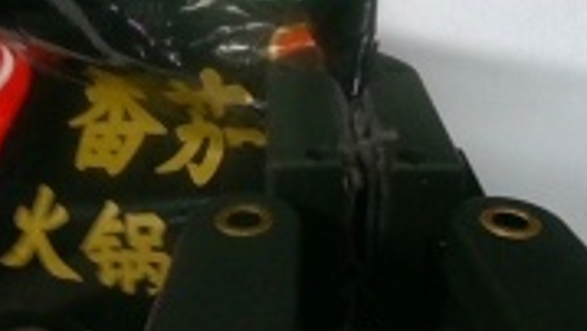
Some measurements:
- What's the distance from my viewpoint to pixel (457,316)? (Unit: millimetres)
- 77 millimetres
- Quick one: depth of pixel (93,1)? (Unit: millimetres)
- 120 millimetres
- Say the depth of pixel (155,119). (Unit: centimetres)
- 13.1 centimetres
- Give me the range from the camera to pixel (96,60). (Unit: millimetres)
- 128 millimetres
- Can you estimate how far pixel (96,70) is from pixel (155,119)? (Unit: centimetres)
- 1.5 centimetres
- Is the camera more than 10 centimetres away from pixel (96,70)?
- yes
